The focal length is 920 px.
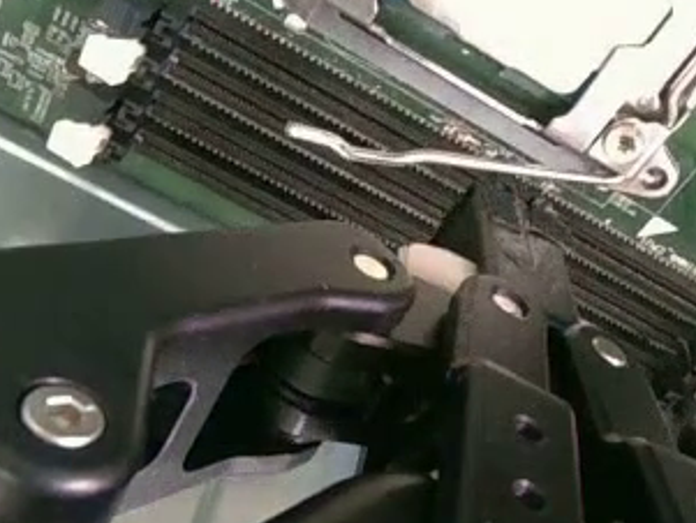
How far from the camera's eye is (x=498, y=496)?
0.259ft

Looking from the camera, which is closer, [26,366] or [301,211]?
[26,366]

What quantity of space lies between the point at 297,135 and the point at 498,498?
5.02 inches

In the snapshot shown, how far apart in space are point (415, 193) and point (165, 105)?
55 mm

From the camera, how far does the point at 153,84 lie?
0.608ft

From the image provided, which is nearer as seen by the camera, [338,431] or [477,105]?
[338,431]

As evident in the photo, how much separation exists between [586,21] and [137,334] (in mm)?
115

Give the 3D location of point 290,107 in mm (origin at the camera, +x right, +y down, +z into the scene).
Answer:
(-12, -32, 192)

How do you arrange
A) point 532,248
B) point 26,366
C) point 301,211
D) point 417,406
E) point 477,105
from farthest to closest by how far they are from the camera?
point 301,211 > point 477,105 > point 532,248 > point 417,406 > point 26,366

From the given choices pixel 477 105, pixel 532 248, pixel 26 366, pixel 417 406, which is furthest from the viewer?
pixel 477 105

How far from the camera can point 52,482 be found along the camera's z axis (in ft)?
0.218

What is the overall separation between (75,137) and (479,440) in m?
0.126

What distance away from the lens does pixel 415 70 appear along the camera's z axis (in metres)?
0.182

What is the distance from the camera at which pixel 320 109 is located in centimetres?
19.2

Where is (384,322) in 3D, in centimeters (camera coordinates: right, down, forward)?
(0.4, 0.7, 10.8)

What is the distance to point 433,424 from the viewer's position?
3.78 inches

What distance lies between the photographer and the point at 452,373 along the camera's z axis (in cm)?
9.9

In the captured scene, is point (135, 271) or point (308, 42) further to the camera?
point (308, 42)

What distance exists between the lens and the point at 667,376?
0.692ft

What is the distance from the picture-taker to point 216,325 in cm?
9.1

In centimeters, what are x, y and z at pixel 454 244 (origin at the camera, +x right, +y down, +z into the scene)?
(1.7, -0.3, 14.9)

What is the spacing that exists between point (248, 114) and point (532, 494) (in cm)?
12.8

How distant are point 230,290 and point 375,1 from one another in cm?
9.3
